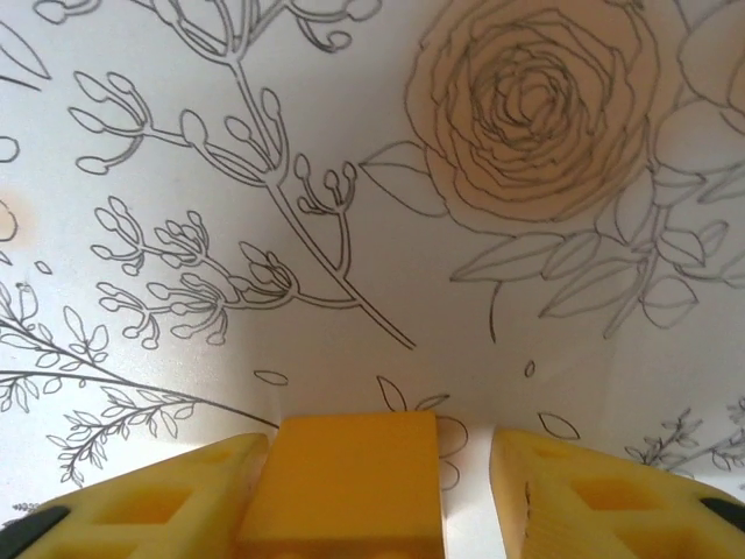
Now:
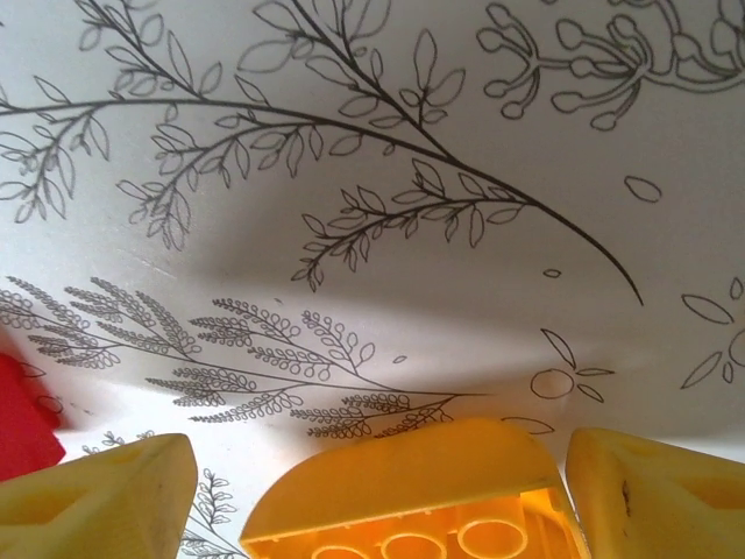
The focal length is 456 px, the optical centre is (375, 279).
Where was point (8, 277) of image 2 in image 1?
out of view
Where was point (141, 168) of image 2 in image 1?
out of view
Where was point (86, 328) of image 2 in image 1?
out of view
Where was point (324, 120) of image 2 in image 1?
[29, 373]
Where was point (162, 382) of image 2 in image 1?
out of view
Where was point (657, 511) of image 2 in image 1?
on the gripper
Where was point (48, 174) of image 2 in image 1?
out of view
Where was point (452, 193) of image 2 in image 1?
[139, 404]
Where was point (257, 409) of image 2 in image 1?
out of view
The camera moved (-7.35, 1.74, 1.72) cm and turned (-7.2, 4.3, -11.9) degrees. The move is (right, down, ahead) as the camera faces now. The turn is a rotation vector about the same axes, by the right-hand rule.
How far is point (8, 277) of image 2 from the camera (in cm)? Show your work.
Same point in image 1: out of view, so can't triangulate
Estimated depth: about 9.4 cm
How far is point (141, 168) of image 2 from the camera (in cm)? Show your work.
Same point in image 1: out of view, so can't triangulate
Estimated depth: about 8.0 cm
